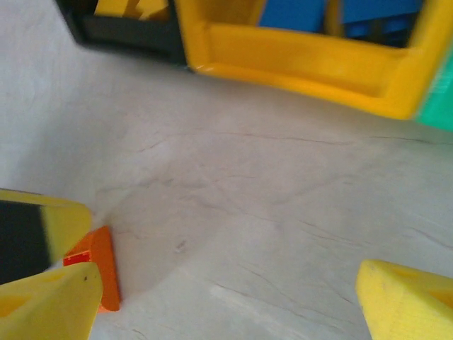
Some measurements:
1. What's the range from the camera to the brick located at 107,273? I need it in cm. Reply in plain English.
Depth: 20.9 cm.
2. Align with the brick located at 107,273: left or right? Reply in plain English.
Confirmed: left.
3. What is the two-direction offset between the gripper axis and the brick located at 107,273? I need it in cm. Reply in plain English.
You'd move 8.9 cm to the left and 8.9 cm down.
